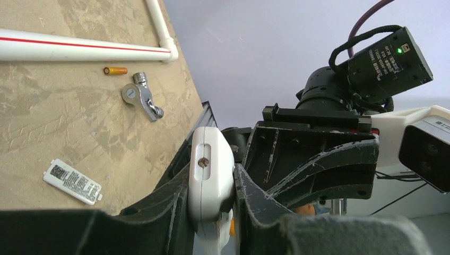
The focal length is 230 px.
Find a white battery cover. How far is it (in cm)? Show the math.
Position in the image: (72, 181)
Edges: (48, 168), (100, 199)
Span in the image = sqrt((100 - 48)^2 + (199 - 168)^2) = 61 px
Real span ≈ 5.9 cm
Depth = focal length * real span / span in the image = 230 * 5.9 / 61 = 22.2 cm
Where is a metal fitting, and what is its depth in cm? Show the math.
Position in the image: (142, 99)
Edges: (132, 83), (151, 120)
Span in the image = sqrt((151 - 132)^2 + (120 - 83)^2) = 42 px
Real span ≈ 6.1 cm
Depth = focal length * real span / span in the image = 230 * 6.1 / 42 = 33.4 cm
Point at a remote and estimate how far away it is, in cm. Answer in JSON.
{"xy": [211, 180], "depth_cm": 9.8}
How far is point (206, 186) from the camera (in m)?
0.10
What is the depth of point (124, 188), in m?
0.29
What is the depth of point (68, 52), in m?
0.23
